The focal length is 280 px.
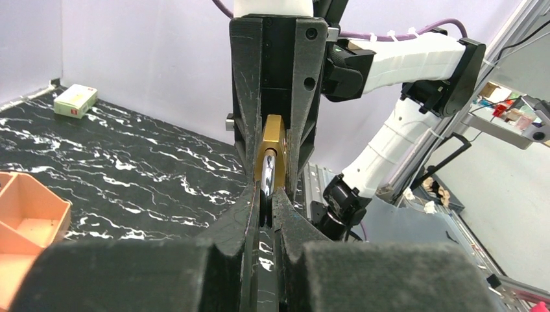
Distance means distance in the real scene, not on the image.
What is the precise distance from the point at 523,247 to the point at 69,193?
9.390 ft

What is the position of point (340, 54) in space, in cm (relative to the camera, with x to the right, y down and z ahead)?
(7.8, -11.5, 30.9)

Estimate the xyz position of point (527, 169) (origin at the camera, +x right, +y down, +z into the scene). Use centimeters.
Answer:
(210.7, 9.2, 226.2)

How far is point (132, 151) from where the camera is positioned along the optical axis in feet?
2.095

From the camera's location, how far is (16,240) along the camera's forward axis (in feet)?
1.118

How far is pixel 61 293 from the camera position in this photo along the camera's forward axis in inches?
1.18

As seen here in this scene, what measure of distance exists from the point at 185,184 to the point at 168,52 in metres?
0.364

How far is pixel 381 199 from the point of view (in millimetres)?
871

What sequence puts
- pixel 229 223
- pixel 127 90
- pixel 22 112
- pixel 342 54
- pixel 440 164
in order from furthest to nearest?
pixel 440 164 → pixel 127 90 → pixel 22 112 → pixel 342 54 → pixel 229 223

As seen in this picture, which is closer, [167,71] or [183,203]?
[183,203]

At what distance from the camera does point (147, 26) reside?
705mm

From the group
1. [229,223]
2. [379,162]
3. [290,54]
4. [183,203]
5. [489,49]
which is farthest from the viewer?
[489,49]

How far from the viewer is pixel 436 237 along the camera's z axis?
31.58 inches

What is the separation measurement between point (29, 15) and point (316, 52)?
0.762 meters

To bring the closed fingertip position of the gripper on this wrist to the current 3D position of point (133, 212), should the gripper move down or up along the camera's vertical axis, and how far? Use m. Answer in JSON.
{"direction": "down", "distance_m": 0.080}

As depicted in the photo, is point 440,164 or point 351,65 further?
point 440,164

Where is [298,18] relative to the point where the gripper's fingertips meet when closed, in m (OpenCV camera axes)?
(0.022, -0.112, 0.039)

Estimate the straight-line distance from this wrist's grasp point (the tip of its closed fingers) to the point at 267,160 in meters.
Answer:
0.017

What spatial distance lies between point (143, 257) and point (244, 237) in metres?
0.048

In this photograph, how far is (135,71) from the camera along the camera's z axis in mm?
763

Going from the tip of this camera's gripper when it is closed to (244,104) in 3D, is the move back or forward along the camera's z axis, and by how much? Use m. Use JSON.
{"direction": "forward", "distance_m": 0.041}

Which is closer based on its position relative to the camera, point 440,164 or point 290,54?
point 290,54

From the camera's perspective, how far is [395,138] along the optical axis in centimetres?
49.8

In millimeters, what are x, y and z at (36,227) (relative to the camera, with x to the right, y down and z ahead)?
(-348, 103, 412)

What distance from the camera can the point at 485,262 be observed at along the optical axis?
0.781m

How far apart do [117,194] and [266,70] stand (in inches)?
17.42
